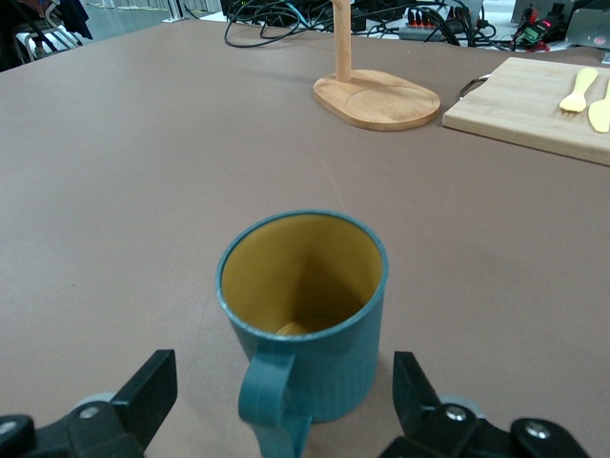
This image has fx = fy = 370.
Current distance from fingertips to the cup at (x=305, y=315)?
about 0.101 m
